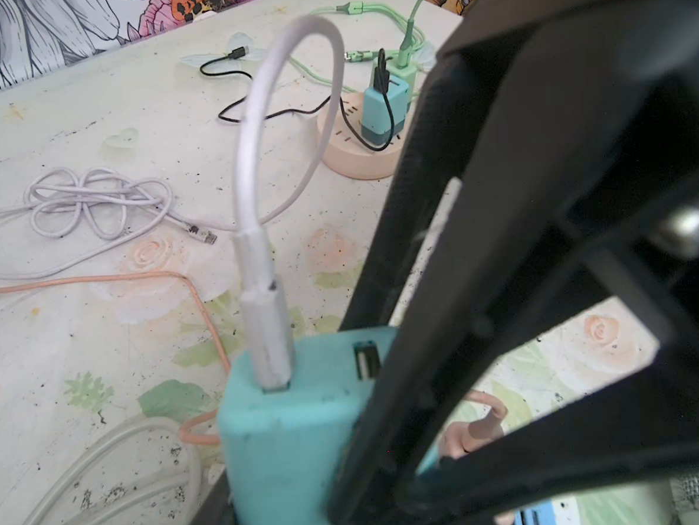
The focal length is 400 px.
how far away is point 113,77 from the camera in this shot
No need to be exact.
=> Roughly 48 cm from the viewpoint.
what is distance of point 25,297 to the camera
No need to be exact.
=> Approximately 30 cm.
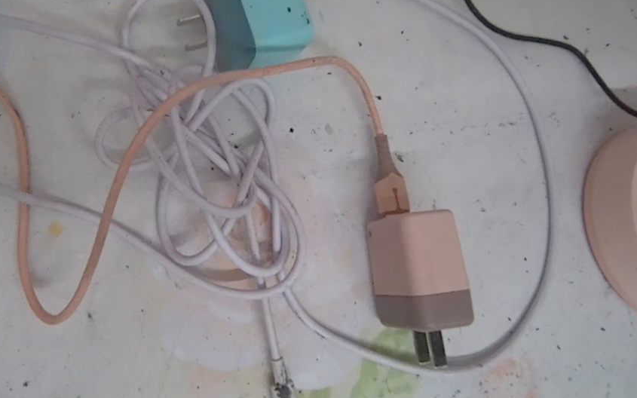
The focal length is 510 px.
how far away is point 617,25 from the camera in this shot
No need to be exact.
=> Roughly 33 cm from the viewpoint.
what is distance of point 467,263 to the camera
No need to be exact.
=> Approximately 28 cm.
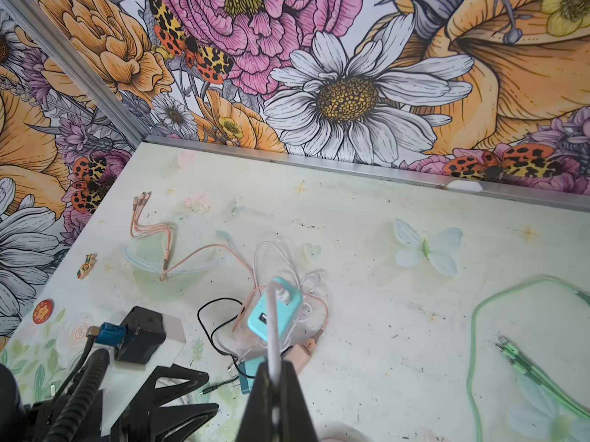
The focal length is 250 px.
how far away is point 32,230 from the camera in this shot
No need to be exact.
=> Roughly 55 cm from the viewpoint.
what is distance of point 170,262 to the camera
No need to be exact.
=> Approximately 51 cm.
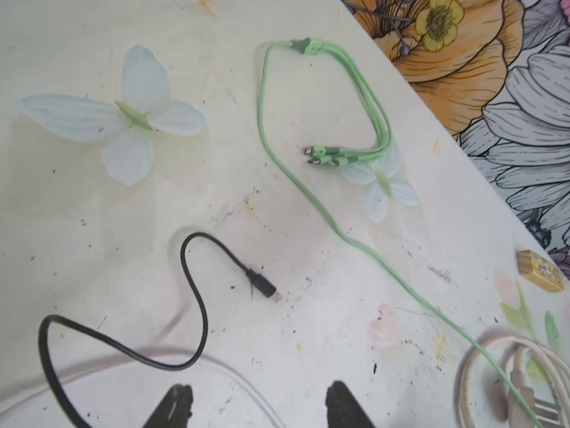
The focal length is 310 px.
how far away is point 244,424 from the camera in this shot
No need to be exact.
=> Roughly 18 cm from the viewpoint.
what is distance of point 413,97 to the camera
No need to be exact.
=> Approximately 42 cm.
